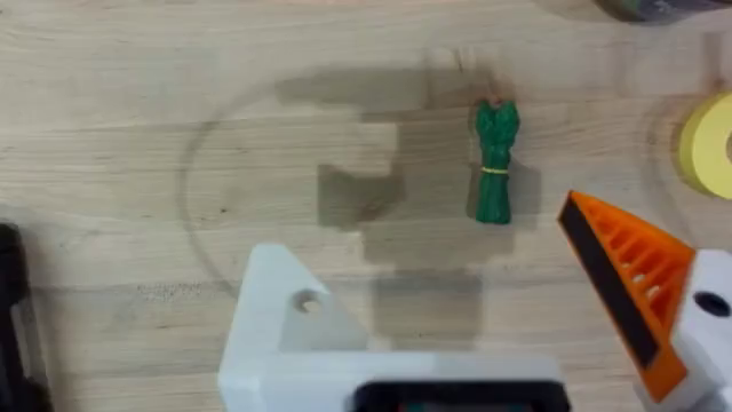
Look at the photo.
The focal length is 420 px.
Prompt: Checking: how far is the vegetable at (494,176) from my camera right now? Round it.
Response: 33 centimetres

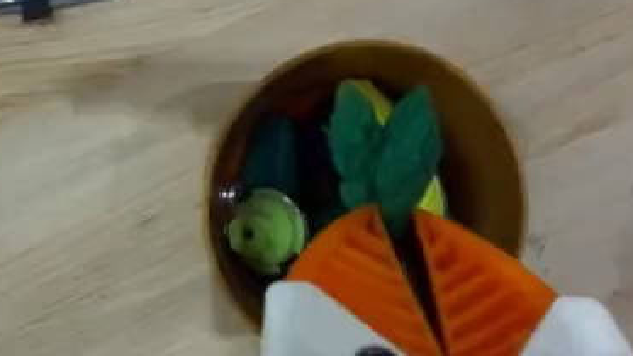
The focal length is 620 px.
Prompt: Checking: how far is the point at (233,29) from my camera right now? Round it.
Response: 36 centimetres

